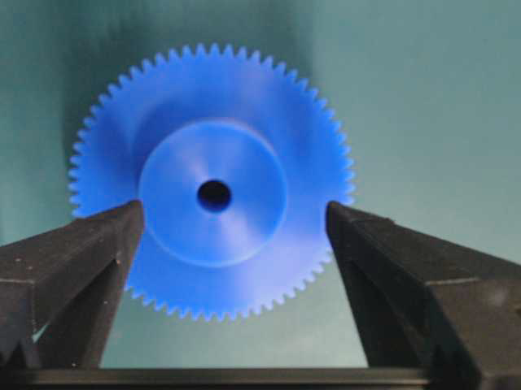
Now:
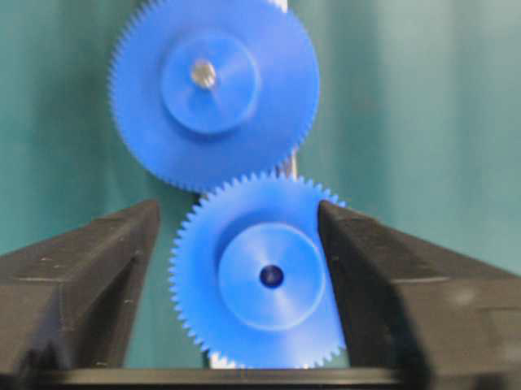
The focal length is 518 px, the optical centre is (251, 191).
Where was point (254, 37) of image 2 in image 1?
out of view
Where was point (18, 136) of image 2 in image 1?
out of view
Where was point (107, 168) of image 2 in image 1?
out of view
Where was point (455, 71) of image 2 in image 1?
out of view
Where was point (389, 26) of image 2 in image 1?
out of view
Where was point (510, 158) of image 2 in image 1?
out of view
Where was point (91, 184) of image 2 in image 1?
out of view
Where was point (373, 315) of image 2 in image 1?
on the gripper
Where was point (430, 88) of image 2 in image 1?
out of view
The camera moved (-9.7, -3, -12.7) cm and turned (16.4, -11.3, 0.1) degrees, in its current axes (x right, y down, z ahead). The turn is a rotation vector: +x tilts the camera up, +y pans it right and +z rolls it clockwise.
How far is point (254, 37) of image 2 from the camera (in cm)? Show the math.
Same point in image 1: out of view, so can't triangulate
Depth by eye ≈ 30.4 cm
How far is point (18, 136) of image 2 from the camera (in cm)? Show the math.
Same point in image 1: out of view, so can't triangulate
Depth by eye ≈ 37.6 cm
